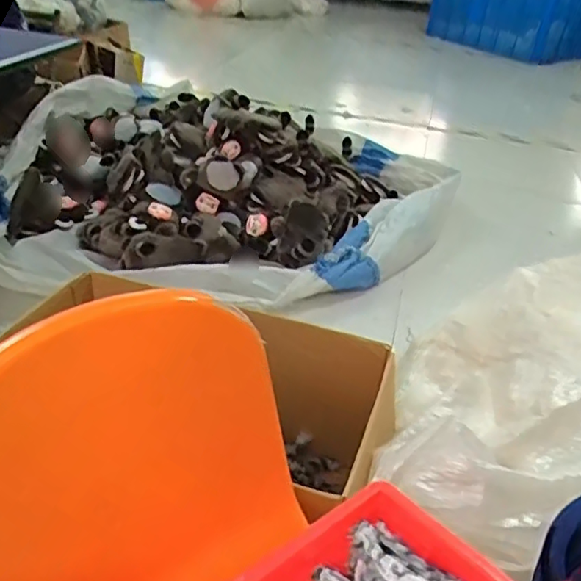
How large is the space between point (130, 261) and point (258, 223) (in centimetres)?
33.3

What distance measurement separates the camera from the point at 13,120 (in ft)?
5.47

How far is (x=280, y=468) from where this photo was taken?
0.53m

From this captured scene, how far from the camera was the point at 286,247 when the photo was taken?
142.8cm

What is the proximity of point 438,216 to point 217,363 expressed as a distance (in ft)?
4.02

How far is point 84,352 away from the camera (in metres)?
0.38

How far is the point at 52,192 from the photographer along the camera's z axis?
1420mm

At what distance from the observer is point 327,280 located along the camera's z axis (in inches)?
53.35

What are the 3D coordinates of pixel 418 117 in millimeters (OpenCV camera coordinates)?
(489, -660, 2256)

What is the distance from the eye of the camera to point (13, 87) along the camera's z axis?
62.51 inches

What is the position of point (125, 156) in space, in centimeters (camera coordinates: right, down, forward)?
(-43.2, -35.1, 153.1)

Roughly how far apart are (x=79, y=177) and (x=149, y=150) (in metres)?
0.24

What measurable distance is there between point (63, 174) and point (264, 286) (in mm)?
709

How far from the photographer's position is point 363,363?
34.60 inches

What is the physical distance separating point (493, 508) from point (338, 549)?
0.18 m

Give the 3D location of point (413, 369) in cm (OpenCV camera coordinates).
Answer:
(20.0, 13.0, 95.4)

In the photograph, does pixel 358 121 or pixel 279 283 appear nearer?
pixel 279 283

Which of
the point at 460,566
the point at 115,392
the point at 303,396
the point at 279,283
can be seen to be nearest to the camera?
the point at 115,392

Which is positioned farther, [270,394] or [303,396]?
[303,396]

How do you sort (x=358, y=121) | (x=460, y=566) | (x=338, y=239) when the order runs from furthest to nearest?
(x=358, y=121) → (x=338, y=239) → (x=460, y=566)

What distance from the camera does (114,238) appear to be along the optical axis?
4.559 ft

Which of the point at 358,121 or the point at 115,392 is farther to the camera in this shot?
the point at 358,121

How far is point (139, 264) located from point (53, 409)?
100.8 cm
